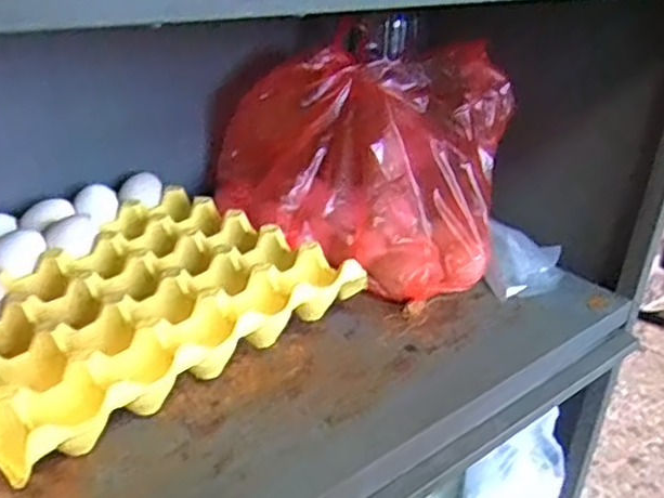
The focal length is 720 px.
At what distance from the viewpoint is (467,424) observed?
1.813 ft

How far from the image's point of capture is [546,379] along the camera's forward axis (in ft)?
2.064

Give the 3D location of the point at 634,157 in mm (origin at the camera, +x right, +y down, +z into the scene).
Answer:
(277, -84, 658)

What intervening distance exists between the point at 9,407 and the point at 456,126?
44.4 centimetres

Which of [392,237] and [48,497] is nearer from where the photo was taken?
[48,497]

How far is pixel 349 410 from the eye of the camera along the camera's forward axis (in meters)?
0.513

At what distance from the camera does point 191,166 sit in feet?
2.573

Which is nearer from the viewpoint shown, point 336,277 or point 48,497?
point 48,497

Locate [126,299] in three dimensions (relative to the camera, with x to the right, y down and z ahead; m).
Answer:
(-0.151, 0.037, 0.530)

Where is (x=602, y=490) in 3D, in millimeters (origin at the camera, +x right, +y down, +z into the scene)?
(392, 350, 1041)

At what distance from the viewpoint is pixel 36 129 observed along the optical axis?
0.723m

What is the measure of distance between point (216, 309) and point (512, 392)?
0.253 m

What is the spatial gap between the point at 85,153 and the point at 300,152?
0.227m

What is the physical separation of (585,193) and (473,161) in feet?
0.476

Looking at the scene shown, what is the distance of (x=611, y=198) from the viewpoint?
699 millimetres

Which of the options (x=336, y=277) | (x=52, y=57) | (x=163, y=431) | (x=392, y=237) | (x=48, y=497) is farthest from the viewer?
(x=52, y=57)

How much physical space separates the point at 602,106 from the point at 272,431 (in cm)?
44.6

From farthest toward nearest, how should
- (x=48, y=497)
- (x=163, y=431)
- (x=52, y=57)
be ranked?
(x=52, y=57) > (x=163, y=431) > (x=48, y=497)

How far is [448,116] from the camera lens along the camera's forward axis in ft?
2.216

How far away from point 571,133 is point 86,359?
52.6cm

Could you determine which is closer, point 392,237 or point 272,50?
point 392,237

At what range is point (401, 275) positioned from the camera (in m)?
0.627

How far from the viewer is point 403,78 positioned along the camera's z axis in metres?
0.697
